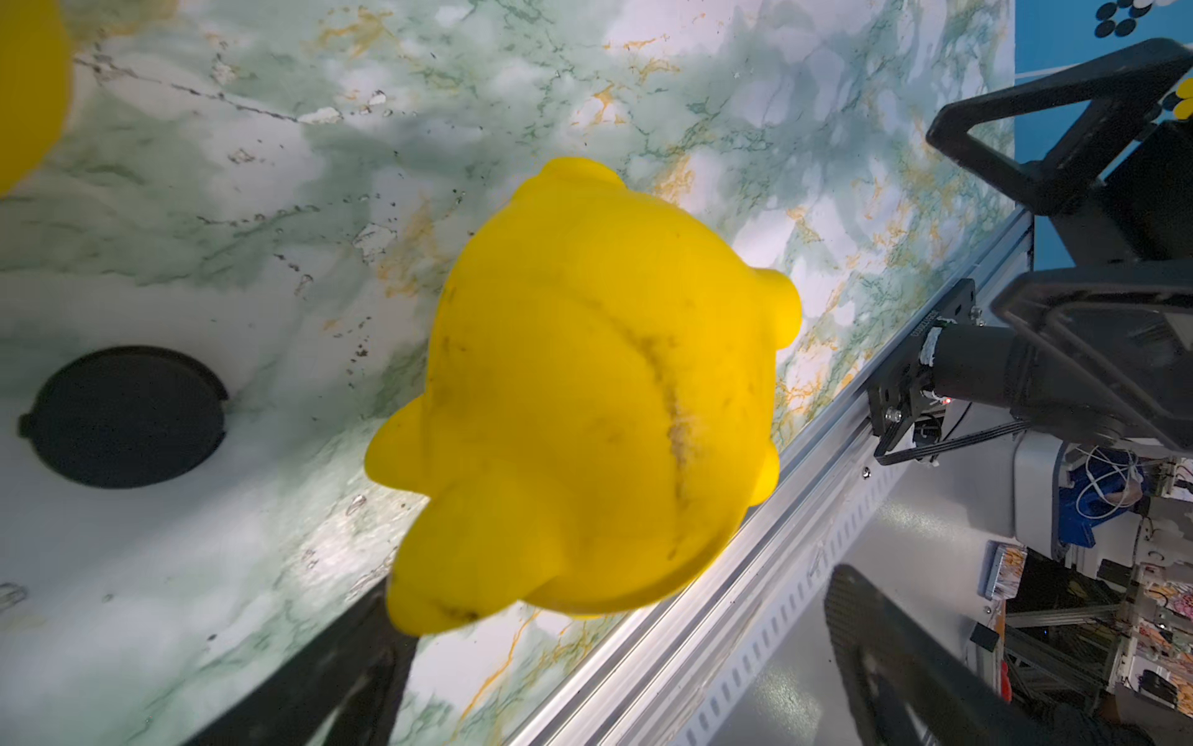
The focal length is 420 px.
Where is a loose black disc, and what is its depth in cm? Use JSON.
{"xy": [124, 417], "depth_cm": 10.9}
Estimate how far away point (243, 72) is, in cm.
11.7
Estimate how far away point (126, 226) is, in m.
0.108
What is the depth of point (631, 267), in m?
0.087
